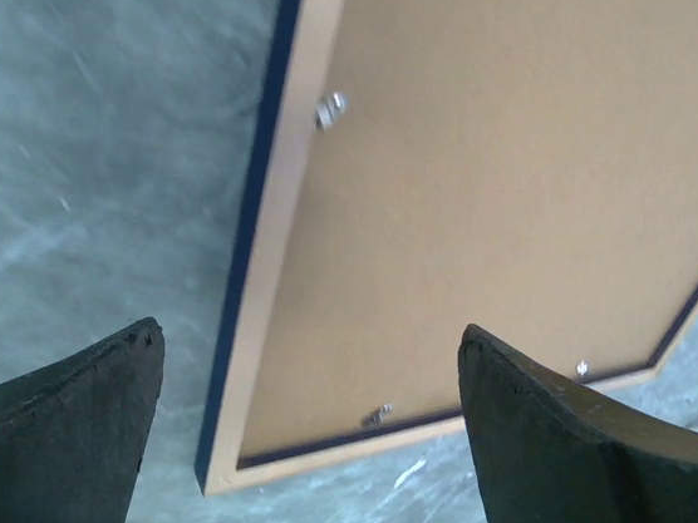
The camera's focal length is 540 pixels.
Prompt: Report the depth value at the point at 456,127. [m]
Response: 0.245m.

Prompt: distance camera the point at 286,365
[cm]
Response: 27.0cm.

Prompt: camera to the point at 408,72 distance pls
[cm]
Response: 21.8cm.

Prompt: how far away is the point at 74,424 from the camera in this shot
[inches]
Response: 3.8in.

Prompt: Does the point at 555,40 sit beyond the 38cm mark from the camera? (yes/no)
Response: No.

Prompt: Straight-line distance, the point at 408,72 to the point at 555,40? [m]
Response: 0.079m.

